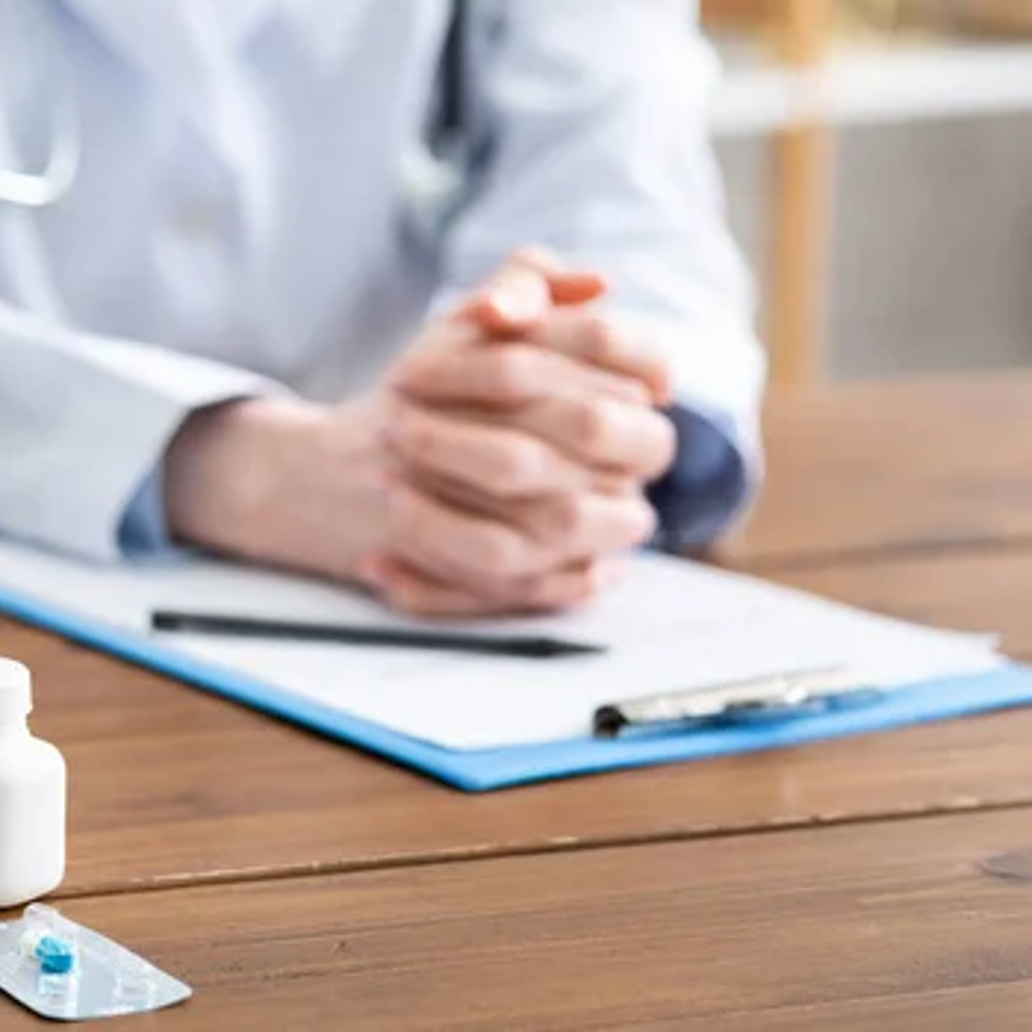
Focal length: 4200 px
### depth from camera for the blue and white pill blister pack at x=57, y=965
3.2 feet.

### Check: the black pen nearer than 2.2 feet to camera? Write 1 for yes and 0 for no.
0

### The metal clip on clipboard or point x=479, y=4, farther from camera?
Point x=479, y=4.

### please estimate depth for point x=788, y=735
3.9 feet.

